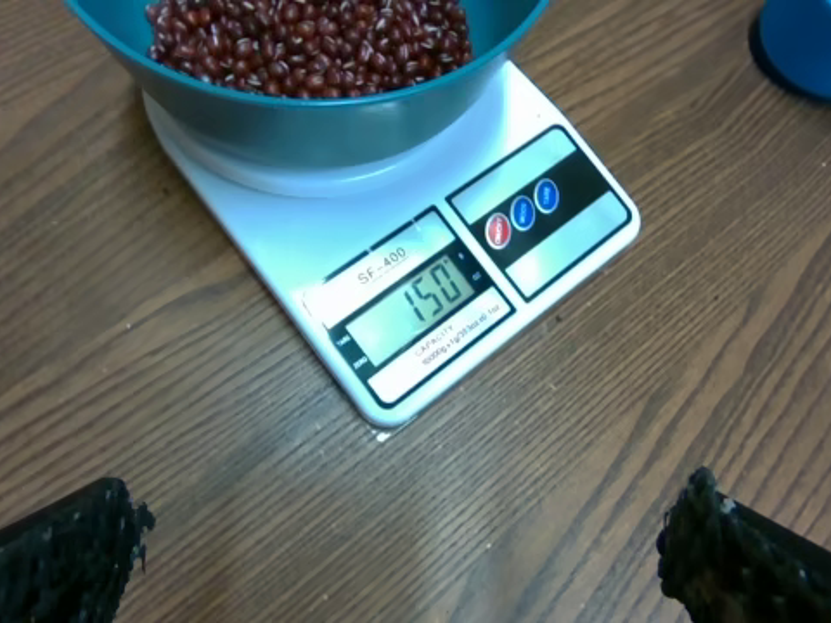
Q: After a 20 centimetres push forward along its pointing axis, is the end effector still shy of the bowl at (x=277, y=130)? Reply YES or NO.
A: NO
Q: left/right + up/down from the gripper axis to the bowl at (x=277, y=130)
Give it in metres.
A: left: 0.039 metres, up: 0.048 metres
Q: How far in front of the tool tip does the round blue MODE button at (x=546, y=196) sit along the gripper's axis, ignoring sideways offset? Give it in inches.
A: 6.7 inches
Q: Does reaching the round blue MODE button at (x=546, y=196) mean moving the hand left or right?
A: right
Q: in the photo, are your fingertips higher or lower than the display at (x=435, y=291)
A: lower
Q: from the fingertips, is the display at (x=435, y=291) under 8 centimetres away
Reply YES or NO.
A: NO
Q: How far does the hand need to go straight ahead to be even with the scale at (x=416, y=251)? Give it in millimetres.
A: 145 millimetres
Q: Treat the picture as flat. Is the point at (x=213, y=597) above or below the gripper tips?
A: below
